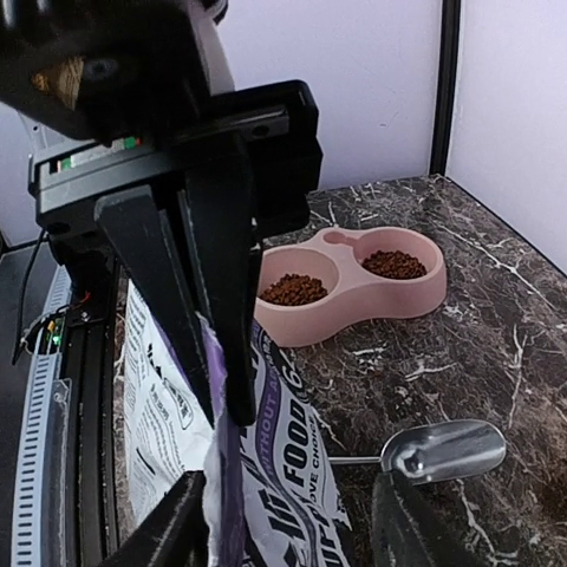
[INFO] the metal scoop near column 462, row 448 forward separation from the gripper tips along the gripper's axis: 0.167 m
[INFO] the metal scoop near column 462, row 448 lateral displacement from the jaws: 0.155 m right
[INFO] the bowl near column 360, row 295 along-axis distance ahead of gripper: 0.393 m
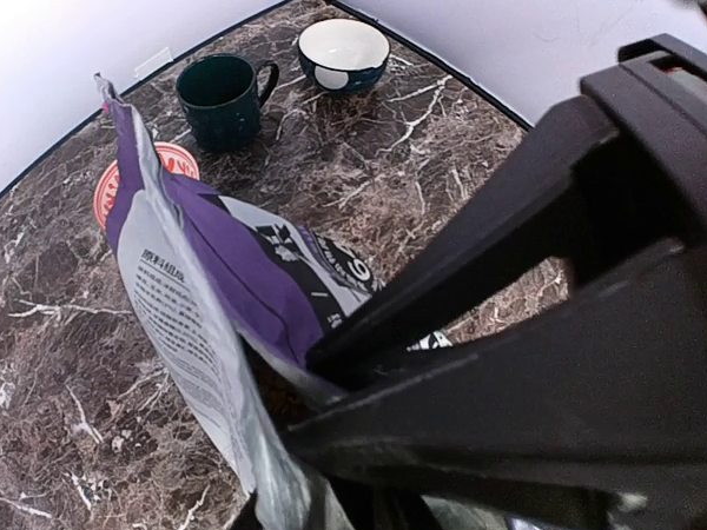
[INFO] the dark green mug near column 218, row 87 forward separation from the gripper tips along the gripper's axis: 0.416 m
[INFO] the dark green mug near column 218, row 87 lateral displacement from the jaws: 0.129 m left
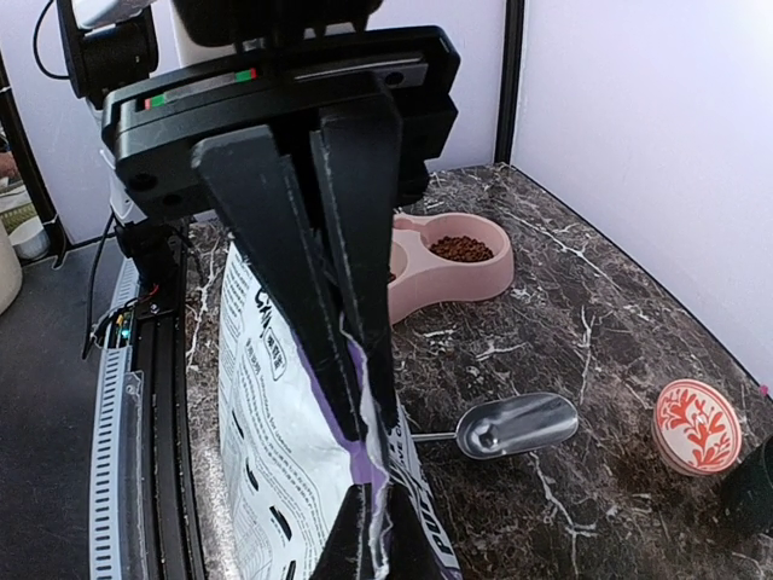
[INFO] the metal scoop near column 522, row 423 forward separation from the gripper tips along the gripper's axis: 0.208 m
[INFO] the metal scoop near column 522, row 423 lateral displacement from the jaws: 0.137 m right
